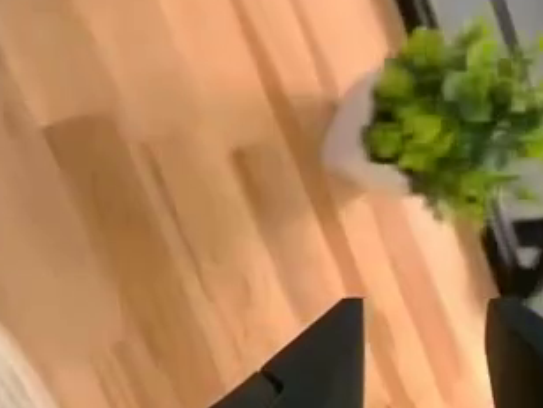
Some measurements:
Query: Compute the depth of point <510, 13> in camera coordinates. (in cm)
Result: 191.1 cm
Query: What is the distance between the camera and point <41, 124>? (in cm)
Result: 32.3 cm
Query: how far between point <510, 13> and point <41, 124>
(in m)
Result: 1.956 m
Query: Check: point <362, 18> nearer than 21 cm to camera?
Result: No
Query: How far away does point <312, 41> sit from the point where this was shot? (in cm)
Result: 40.8 cm
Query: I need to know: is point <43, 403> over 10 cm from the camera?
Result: Yes
